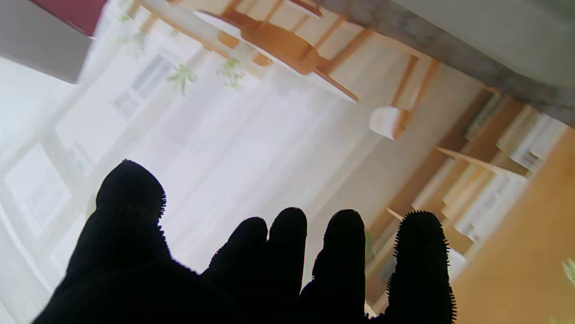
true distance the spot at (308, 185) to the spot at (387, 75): 22 centimeters
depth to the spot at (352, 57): 49 centimeters
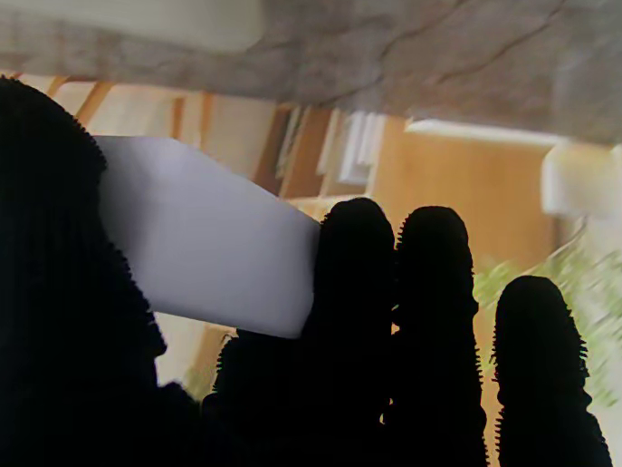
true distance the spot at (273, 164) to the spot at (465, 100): 18 centimeters
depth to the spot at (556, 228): 41 centimeters
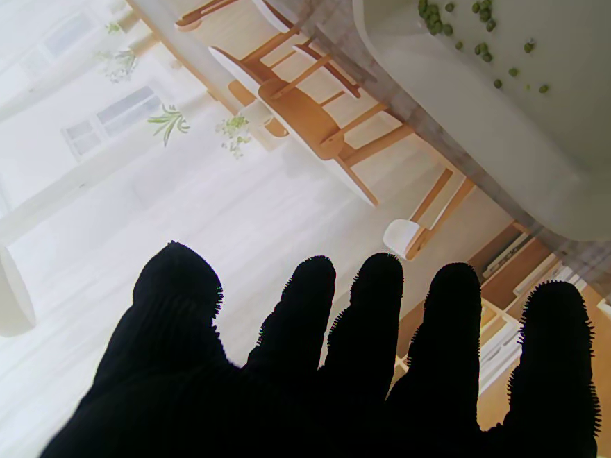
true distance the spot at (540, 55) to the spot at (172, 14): 68 centimeters
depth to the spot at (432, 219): 47 centimeters
